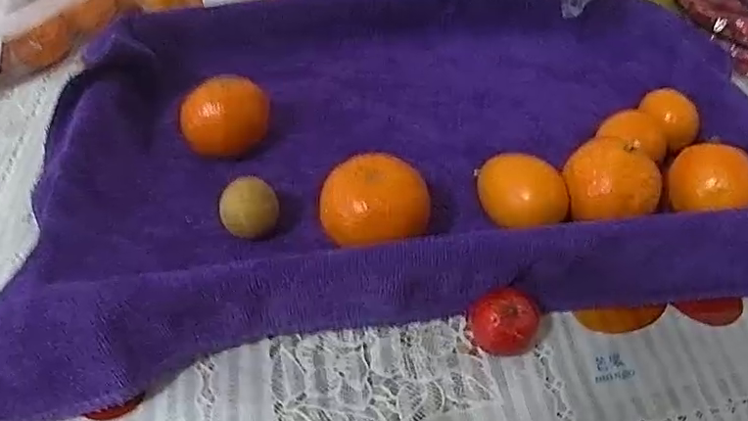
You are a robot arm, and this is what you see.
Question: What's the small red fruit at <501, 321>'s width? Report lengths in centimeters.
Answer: 2.5 cm.

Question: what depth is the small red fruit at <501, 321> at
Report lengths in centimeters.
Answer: 20.4 cm.

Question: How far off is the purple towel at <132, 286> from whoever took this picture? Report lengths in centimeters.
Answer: 18.0 cm.

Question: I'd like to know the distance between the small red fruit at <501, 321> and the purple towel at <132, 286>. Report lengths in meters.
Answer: 0.125 m.

